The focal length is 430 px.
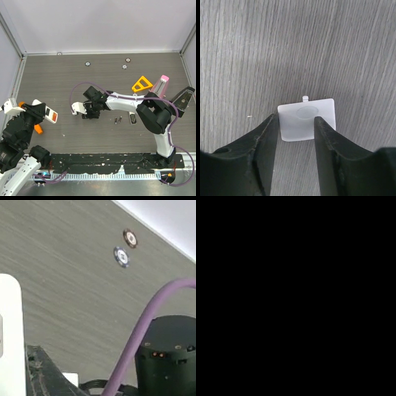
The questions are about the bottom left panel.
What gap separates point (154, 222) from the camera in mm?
934

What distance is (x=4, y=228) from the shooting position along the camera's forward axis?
58.1cm

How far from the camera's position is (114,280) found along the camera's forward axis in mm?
748

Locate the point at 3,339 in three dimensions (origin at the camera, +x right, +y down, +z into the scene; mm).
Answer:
(-24, 10, 103)

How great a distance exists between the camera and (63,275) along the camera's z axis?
645 millimetres

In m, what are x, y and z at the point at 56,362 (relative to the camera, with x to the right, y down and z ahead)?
(-0.056, 0.086, 0.562)

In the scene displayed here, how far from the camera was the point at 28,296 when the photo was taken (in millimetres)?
567

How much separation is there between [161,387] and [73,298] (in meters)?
0.33

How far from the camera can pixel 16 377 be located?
99 millimetres

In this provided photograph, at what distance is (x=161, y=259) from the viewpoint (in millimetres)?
911

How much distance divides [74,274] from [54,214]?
0.347 ft

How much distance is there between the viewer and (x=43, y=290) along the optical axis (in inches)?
23.52

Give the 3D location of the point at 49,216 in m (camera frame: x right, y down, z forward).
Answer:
(-0.078, -0.129, 0.675)

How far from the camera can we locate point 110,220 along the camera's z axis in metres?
0.82
